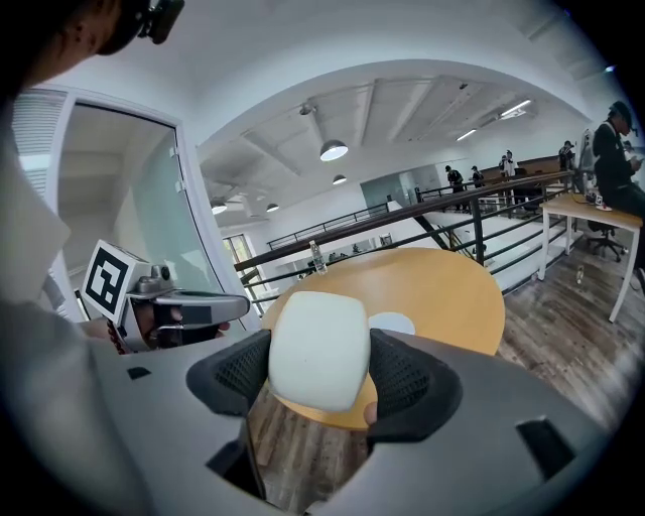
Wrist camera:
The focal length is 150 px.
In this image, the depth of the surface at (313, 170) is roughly 5.760 m.
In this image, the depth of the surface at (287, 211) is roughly 6.643 m.
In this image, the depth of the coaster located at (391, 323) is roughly 0.389 m.
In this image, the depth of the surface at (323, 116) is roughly 3.123 m.
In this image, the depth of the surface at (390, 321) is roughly 0.394 m.
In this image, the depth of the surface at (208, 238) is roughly 1.003 m.
